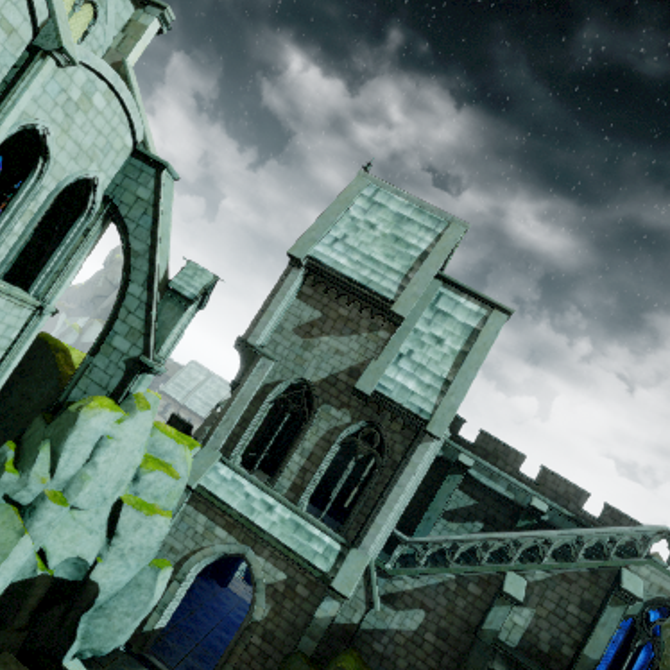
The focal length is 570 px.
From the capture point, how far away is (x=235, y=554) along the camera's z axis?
21.1 m

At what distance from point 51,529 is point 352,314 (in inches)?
518

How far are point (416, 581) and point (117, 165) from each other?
18.5m

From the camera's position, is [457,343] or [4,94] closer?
[4,94]

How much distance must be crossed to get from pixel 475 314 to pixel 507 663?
13052mm

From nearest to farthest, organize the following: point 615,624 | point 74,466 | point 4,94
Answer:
point 4,94 → point 74,466 → point 615,624

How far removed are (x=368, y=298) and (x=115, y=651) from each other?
16.0 metres

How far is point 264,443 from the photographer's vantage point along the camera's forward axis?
2937 cm

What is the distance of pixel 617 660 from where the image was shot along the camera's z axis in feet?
85.8

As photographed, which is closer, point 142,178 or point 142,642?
point 142,178

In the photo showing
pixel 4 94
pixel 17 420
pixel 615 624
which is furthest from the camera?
pixel 615 624

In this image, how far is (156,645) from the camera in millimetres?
21744

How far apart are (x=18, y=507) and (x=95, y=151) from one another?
438 inches

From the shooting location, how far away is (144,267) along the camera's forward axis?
60.8ft

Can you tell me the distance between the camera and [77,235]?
62.5 ft

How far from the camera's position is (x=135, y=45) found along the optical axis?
20480 mm

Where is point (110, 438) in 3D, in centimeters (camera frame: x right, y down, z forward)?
(-682, 310, 1684)

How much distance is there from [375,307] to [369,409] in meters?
4.09

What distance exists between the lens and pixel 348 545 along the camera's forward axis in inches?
839

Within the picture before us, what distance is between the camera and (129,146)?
1923 centimetres

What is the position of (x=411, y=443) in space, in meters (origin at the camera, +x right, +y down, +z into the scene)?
(2.80, 4.09, 22.00)

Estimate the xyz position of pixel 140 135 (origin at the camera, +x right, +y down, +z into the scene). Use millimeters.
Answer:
(-6757, -6898, 19282)
